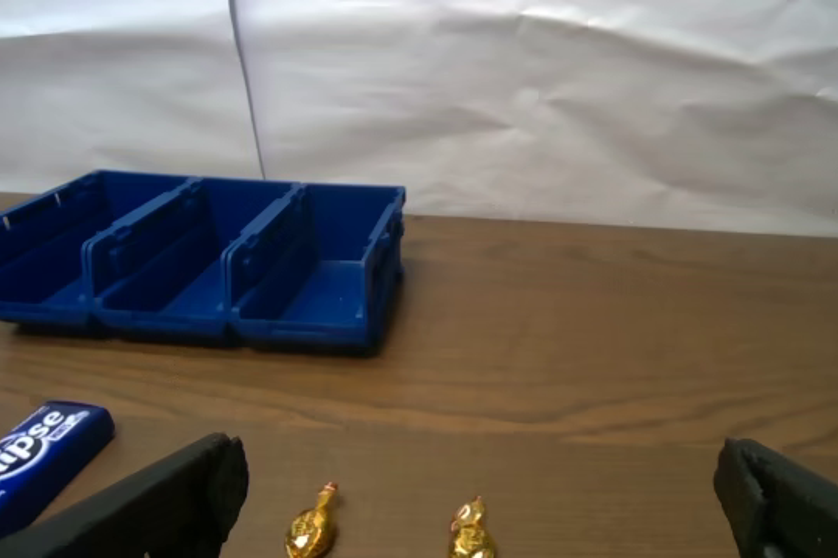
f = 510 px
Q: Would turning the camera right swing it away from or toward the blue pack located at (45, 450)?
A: away from
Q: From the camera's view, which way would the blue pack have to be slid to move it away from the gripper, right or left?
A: left
